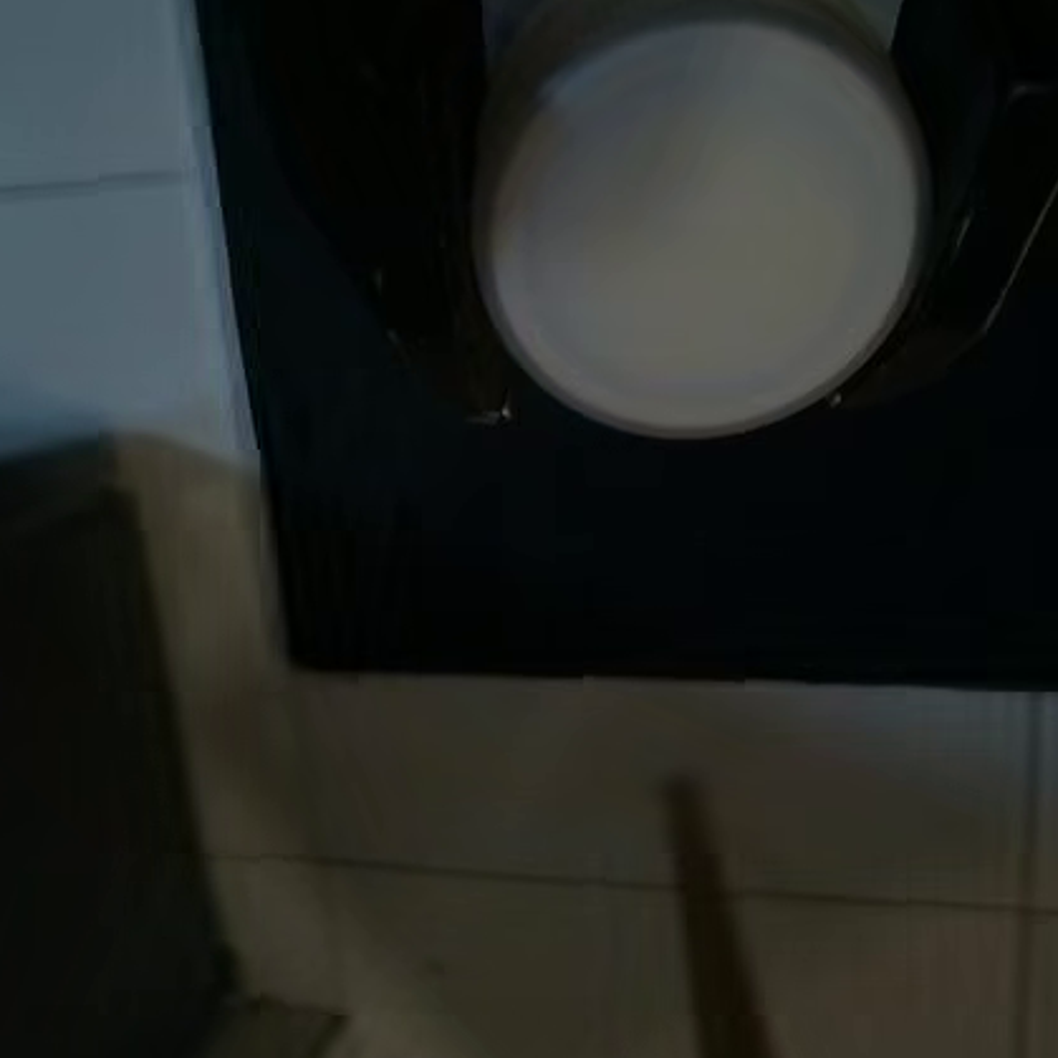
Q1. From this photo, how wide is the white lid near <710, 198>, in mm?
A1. 34 mm

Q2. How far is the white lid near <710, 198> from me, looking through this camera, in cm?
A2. 7.9 cm

